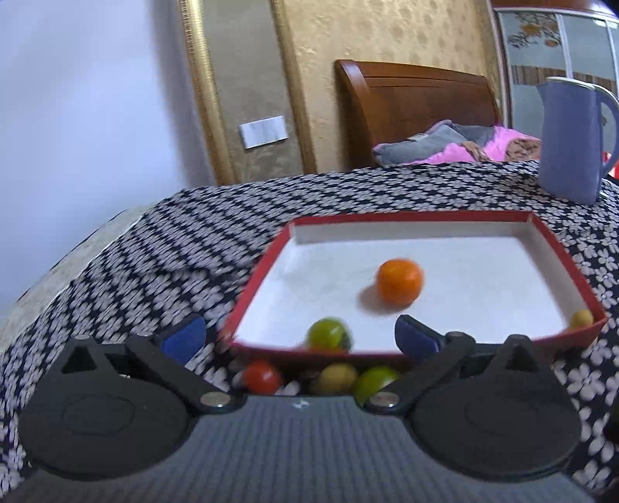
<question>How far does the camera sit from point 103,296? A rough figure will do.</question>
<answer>Somewhere near 342 mm.</answer>
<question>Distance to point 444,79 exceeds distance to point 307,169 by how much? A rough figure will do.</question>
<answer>Estimated 321 mm.</answer>
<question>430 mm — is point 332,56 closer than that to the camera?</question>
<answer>nope</answer>
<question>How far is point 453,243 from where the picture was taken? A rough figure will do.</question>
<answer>Around 306 mm.</answer>
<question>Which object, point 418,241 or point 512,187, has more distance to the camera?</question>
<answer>The more distant is point 512,187.</answer>
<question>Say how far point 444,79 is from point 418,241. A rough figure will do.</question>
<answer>I'd say 1724 mm.</answer>
